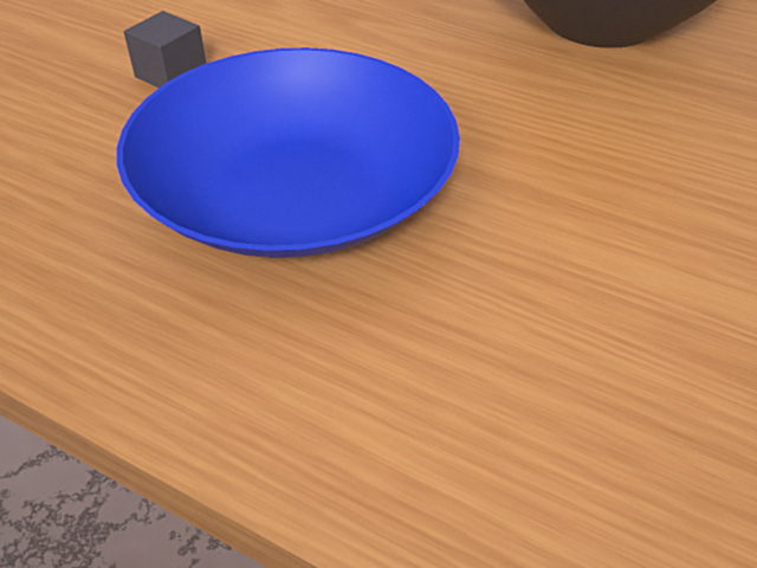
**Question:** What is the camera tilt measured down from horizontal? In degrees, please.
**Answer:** 46

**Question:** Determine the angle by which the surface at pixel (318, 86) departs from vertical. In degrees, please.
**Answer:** 46

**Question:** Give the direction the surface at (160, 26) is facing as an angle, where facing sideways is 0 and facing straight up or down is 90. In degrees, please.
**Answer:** 90

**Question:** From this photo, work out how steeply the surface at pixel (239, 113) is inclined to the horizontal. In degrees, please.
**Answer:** 37

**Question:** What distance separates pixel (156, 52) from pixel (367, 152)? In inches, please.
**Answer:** 5.5

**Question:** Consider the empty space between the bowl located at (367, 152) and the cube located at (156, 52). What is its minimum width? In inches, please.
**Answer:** 1.5

